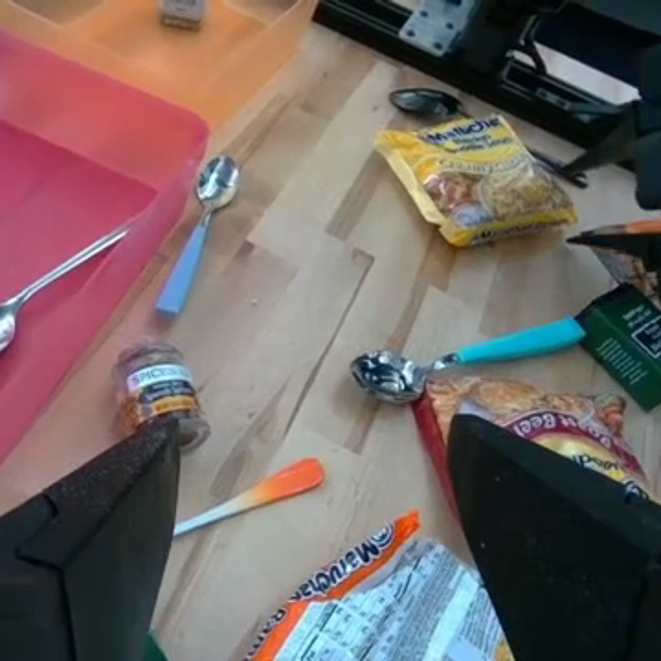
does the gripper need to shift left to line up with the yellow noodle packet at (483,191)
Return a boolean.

False

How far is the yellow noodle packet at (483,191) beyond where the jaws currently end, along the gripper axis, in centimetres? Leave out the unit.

37.4

